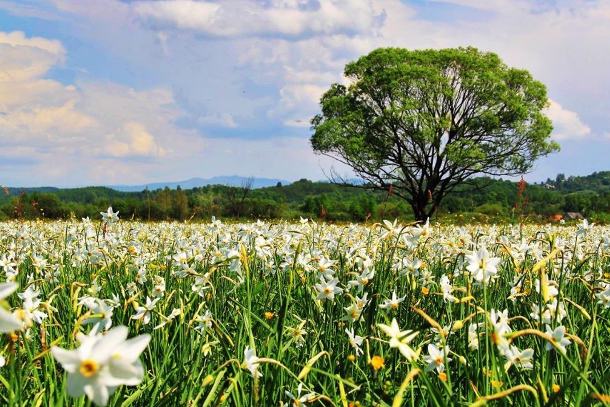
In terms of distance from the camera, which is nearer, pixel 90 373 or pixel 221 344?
pixel 90 373

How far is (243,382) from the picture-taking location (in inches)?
125

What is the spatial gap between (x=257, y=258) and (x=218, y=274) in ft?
1.77

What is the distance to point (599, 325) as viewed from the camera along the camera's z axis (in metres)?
4.44

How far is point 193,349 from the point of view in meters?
3.68

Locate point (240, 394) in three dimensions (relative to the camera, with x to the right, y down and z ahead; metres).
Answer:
(-0.37, 1.10, 3.14)

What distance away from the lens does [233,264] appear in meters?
3.41

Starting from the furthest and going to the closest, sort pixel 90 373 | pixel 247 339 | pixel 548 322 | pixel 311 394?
pixel 247 339
pixel 548 322
pixel 311 394
pixel 90 373

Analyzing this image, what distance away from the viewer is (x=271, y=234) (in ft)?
17.9

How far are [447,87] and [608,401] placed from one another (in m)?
40.9

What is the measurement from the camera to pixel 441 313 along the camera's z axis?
3.95 metres

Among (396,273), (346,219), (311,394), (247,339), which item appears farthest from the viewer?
(346,219)

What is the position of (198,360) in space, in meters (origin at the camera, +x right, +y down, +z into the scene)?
(-0.56, 0.82, 2.85)

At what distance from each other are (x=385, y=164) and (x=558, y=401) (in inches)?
1548

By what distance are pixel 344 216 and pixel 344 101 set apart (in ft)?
36.2

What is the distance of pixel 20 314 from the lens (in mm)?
2311

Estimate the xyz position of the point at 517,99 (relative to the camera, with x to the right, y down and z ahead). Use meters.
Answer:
(15.58, -7.59, 40.34)

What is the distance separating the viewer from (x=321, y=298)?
147 inches

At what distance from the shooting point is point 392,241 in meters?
4.78

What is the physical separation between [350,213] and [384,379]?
3753cm

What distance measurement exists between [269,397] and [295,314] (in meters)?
1.42

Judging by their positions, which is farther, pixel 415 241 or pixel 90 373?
pixel 415 241

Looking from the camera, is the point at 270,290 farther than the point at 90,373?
Yes
